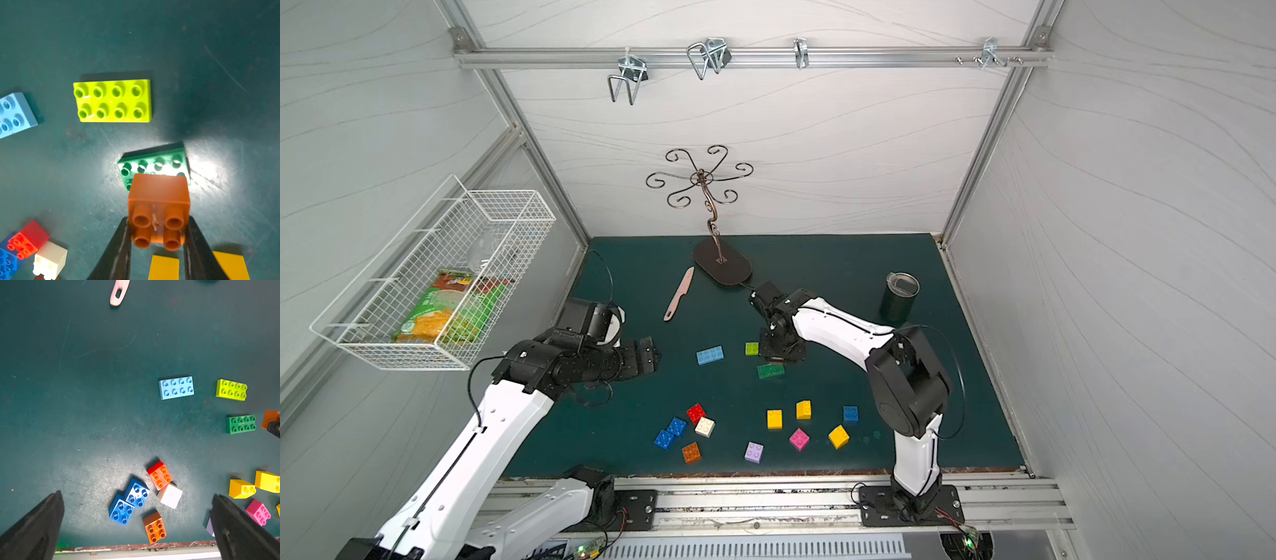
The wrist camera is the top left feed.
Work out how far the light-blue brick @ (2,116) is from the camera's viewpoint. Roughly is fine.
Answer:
17 cm
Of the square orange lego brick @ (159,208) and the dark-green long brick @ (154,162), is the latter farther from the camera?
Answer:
yes
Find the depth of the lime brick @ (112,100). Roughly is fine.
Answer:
13 cm
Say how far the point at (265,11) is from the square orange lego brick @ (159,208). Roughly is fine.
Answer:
13 cm
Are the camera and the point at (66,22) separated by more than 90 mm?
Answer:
yes
